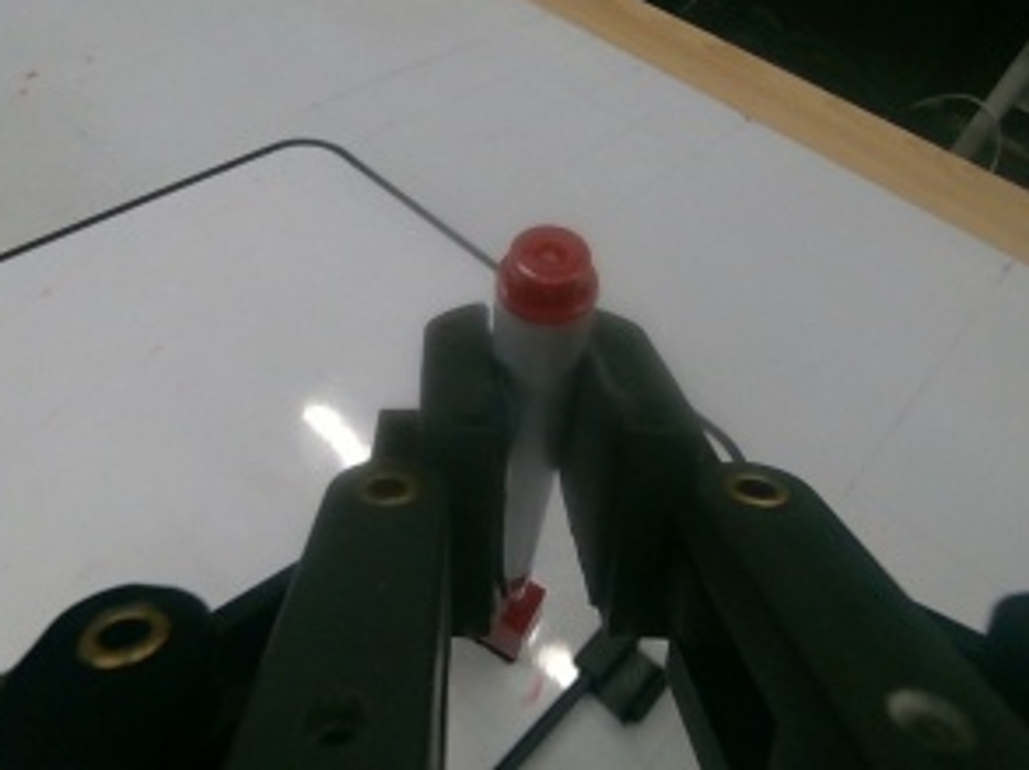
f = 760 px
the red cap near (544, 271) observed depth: 8.5 cm
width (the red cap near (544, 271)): 1.1 cm
